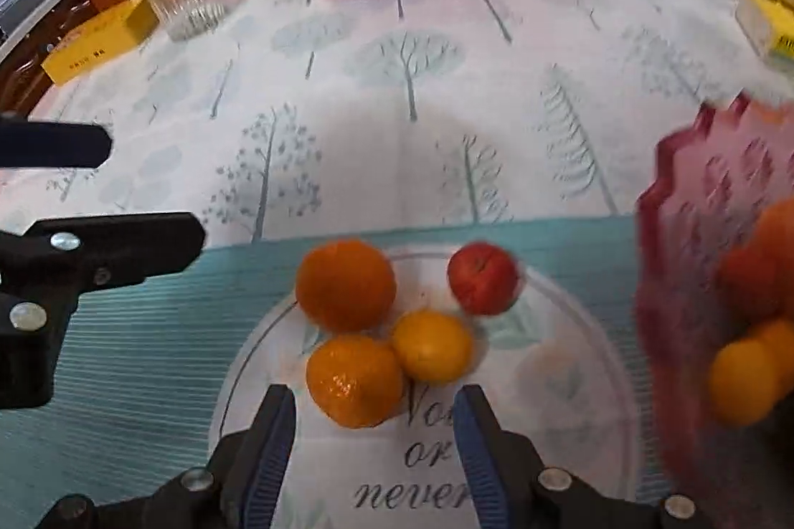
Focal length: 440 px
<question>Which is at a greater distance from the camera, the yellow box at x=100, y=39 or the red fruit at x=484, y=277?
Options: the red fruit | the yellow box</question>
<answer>the yellow box</answer>
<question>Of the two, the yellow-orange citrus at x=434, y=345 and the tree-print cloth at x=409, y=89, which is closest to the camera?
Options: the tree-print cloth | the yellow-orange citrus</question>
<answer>the yellow-orange citrus</answer>
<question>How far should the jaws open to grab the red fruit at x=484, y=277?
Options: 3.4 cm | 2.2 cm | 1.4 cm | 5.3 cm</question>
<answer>3.4 cm</answer>
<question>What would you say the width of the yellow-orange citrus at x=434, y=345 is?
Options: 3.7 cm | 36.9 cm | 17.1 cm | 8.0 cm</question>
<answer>3.7 cm</answer>
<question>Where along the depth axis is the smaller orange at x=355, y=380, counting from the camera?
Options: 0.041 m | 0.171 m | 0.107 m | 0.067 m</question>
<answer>0.171 m</answer>
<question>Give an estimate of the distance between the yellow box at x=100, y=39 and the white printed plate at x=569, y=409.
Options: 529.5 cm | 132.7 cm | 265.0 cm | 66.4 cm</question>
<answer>66.4 cm</answer>
